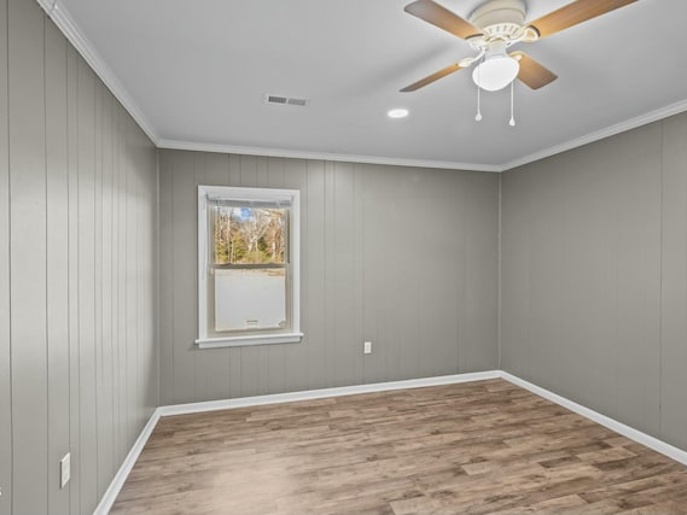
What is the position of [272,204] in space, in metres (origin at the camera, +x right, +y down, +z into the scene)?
(-0.70, -0.53, 3.72)

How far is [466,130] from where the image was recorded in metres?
3.17

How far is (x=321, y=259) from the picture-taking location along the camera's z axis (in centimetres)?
387

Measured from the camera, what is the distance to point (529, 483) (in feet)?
7.78

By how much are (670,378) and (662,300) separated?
0.56 m

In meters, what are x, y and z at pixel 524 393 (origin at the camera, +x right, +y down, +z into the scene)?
(1.89, 1.42, 3.89)

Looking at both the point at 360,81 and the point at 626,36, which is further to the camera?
the point at 360,81

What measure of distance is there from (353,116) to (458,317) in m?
2.60

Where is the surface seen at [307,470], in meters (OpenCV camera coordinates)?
(-0.24, 1.44, 2.53)

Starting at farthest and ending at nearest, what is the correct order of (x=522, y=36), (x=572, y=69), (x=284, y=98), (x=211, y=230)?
(x=211, y=230), (x=284, y=98), (x=572, y=69), (x=522, y=36)

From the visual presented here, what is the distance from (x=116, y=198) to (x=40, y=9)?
107 centimetres

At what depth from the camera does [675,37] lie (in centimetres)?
180

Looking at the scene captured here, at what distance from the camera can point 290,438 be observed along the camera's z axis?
2.98 meters

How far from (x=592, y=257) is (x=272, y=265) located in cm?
297

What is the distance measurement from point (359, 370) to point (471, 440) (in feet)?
4.51

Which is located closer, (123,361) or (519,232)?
(123,361)

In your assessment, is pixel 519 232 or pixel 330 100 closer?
pixel 330 100

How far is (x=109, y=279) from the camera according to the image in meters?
2.21

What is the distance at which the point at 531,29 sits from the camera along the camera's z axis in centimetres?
154

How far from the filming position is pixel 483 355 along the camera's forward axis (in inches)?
172

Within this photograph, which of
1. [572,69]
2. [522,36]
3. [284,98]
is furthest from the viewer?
[284,98]

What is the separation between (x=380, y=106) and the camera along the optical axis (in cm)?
267

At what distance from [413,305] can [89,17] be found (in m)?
3.52
